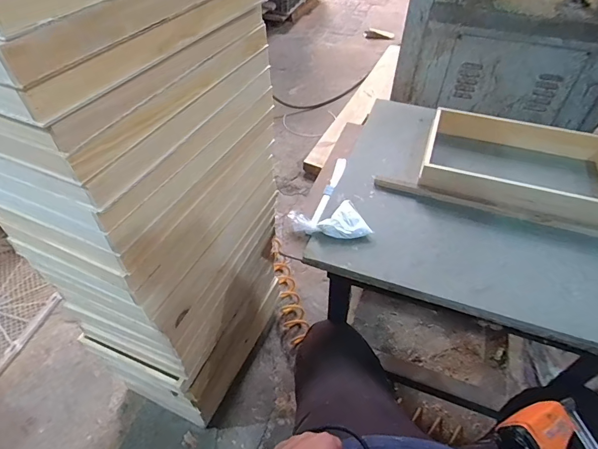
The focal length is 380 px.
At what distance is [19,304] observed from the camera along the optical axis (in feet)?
3.763

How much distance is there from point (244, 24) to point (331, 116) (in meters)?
1.351

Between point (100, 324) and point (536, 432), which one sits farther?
point (100, 324)

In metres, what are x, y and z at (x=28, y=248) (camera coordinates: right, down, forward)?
(-0.397, 0.035, 0.562)

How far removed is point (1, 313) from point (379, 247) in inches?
44.54

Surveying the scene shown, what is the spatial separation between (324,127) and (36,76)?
1563 mm

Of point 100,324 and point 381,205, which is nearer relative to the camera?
point 100,324

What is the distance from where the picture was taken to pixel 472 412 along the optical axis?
0.942m

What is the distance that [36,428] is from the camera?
3.019 ft

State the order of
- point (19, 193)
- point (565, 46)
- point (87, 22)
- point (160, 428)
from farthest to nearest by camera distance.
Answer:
point (565, 46) → point (160, 428) → point (19, 193) → point (87, 22)

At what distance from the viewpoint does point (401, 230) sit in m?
0.741

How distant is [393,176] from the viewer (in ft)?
2.799

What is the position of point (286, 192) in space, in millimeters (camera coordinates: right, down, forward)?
(-50, -127, 1500)

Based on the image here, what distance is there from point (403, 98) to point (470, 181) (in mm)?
997

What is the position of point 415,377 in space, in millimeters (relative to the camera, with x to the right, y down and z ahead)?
(290, 383, 954)

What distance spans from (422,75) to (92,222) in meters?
1.477

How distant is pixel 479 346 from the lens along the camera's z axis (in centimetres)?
109.1

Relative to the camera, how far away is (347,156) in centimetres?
91.2

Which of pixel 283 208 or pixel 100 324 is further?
pixel 283 208

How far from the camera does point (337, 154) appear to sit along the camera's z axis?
0.922m

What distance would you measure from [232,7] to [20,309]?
1105 mm

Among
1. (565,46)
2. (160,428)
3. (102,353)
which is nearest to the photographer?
(102,353)

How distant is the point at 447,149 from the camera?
919 mm
